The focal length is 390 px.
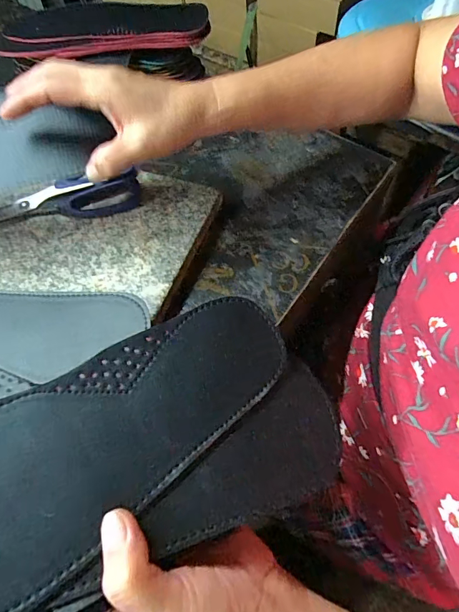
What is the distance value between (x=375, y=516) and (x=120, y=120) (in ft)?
1.313

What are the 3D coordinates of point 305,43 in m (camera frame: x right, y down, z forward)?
(0.179, -0.625, 0.828)

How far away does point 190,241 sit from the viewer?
0.353 metres

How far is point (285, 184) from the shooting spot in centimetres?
40.2

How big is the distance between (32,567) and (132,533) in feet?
0.149

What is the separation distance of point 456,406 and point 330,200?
0.222 meters

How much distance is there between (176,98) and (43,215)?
0.618 ft

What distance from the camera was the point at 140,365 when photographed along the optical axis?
0.252m

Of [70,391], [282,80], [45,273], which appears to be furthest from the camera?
[45,273]

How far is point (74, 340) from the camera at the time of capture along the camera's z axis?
293 mm

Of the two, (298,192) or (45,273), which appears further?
(298,192)

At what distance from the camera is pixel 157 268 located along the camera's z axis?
1.122ft

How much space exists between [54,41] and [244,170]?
0.292m

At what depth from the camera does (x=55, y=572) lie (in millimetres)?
211

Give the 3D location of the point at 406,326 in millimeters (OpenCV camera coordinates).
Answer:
(128, 10, 289)

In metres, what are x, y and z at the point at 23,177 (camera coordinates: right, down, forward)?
(-0.166, -0.107, 0.308)

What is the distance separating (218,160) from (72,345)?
9.94 inches

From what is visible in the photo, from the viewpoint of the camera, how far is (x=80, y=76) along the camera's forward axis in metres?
0.259

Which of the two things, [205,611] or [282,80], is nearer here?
[205,611]

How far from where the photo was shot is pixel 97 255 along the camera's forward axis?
13.88 inches

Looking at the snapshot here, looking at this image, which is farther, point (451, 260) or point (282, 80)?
point (282, 80)

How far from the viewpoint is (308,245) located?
1.201 ft

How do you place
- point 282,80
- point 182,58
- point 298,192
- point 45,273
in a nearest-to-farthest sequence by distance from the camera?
point 282,80 < point 45,273 < point 298,192 < point 182,58
